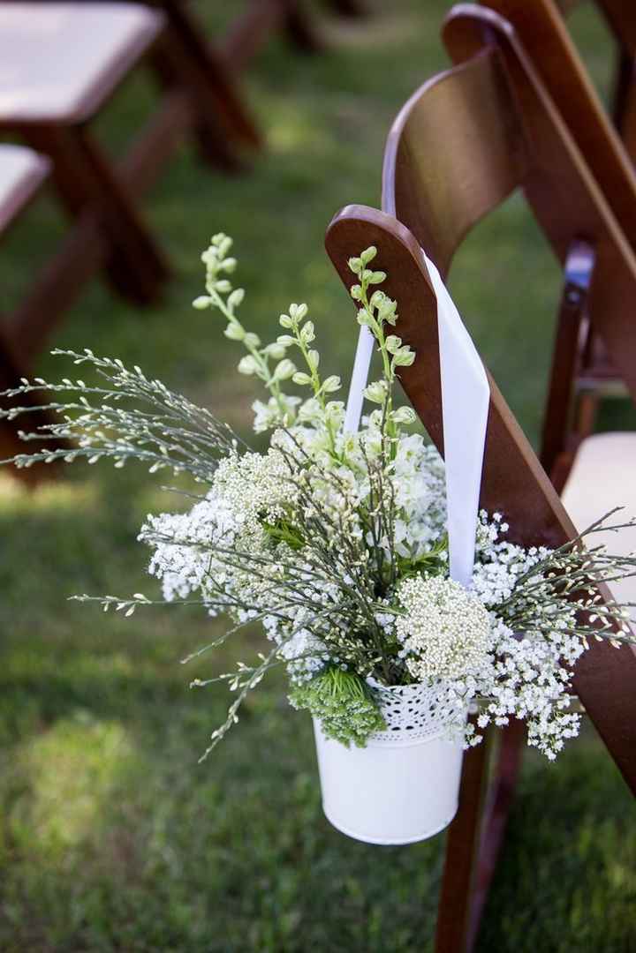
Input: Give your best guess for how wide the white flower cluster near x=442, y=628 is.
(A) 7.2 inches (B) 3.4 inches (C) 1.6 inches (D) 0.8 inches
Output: B
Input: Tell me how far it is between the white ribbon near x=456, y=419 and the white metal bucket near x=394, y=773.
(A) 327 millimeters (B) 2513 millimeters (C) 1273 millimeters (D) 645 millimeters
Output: A
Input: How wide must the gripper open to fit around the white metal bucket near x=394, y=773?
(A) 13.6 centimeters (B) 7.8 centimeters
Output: A
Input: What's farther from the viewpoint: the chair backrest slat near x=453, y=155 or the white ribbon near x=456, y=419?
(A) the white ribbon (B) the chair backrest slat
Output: B
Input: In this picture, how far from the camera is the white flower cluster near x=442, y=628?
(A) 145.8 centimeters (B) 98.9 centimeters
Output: A
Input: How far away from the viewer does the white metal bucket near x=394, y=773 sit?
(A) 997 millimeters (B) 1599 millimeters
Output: B
